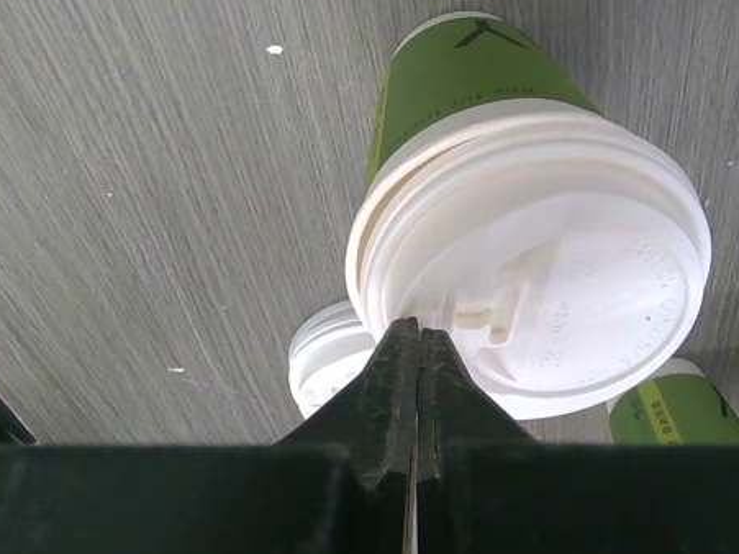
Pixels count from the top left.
Query: Estimate, in the real 3D scene, the distance from pixel (698, 320) to pixel (408, 84). I need it in centimetres. Just the number.
Result: 24.3
Query: Who's farther from the camera here, pixel (359, 336) or pixel (102, 151)?
Result: pixel (359, 336)
Query: Calculate the distance from pixel (102, 151) to pixel (359, 336). I need it in centimetres. Just the number.
Result: 13.5
Query: what is distance of pixel (698, 320) to the camera
I need it in centimetres. Just the number.
Result: 34.1
Query: How much depth separates pixel (489, 143) from pixel (108, 158)? I need it in centimetres. Just the number.
Result: 13.4
Query: What's the distance to pixel (408, 84) from the camera position? I need it in centimetres. Just the number.
Result: 18.8
